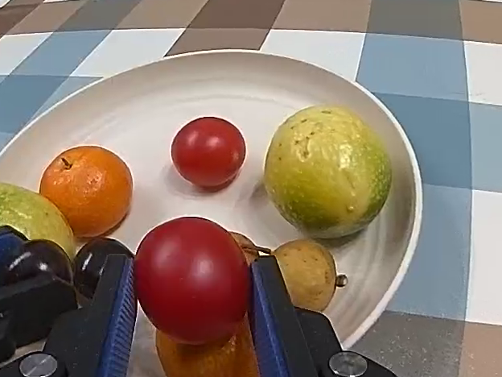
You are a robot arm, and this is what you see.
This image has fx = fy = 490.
Input: Could you tell me whether the red tomato near x=191, y=269 would fit into a gap 50 mm wide? True or false?
Output: true
Input: For the log: distance between the red tomato near x=191, y=269 and the round tray near x=133, y=113?
Output: 172 mm
Input: nearer the camera? the red tomato near x=191, y=269 or the round tray near x=133, y=113
Output: the red tomato
